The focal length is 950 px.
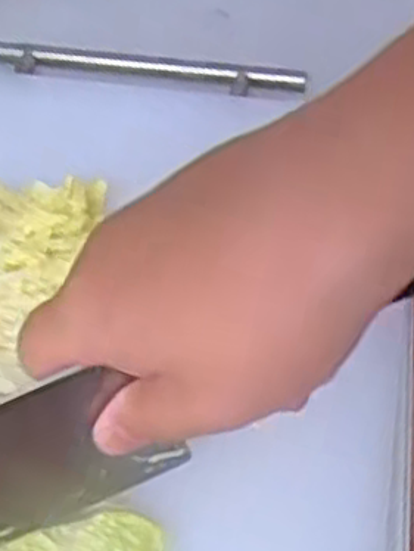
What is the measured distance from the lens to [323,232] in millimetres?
239

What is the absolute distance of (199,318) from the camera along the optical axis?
0.25m

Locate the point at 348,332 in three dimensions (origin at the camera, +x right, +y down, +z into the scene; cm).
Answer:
(3.7, 1.5, 24.7)

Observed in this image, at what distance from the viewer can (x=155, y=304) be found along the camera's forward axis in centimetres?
25.0

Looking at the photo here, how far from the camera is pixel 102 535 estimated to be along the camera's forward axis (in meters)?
0.35

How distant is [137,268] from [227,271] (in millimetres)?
26

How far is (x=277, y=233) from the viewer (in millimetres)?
241

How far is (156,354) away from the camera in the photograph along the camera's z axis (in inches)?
9.97

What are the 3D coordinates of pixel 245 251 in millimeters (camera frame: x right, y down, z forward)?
(10, -6, 243)

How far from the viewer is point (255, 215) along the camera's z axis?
0.24 metres

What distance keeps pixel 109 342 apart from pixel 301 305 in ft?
0.18

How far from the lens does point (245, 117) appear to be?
540 millimetres

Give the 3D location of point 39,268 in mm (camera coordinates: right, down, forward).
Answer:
(-72, -2, 409)

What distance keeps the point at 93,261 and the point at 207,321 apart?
42 millimetres

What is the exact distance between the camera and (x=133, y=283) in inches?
9.95

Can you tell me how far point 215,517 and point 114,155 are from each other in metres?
0.25
